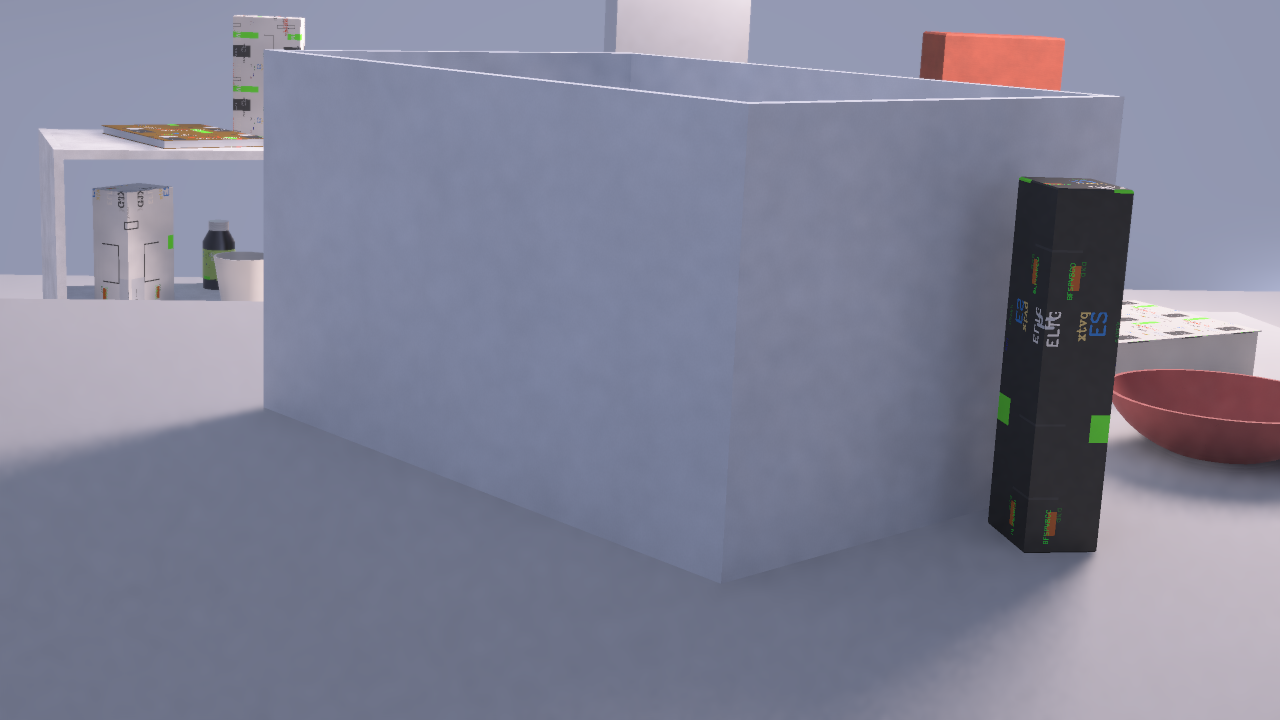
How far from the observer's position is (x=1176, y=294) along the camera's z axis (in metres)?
5.967

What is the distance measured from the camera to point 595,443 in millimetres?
863

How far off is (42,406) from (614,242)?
0.431 m

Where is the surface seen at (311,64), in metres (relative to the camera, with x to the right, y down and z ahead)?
(-0.189, -0.170, 1.010)

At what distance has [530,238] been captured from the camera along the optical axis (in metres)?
0.882

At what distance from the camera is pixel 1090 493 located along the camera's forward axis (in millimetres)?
872

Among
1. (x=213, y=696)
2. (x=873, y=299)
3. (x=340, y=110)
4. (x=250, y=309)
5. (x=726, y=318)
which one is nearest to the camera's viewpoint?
(x=213, y=696)

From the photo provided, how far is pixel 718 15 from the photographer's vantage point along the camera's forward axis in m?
4.159

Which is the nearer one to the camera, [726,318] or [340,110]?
[726,318]

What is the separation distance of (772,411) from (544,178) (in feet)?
0.550

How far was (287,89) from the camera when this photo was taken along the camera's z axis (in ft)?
3.384

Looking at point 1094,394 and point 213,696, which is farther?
point 1094,394

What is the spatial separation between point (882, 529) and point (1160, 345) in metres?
0.461

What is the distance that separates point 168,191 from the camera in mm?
2434

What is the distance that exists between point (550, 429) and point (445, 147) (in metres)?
0.163

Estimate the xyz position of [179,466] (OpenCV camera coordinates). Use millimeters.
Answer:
(-251, 58, 956)

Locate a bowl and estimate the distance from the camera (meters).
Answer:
(1206, 402), 1.147 meters

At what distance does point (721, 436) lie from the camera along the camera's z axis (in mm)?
798
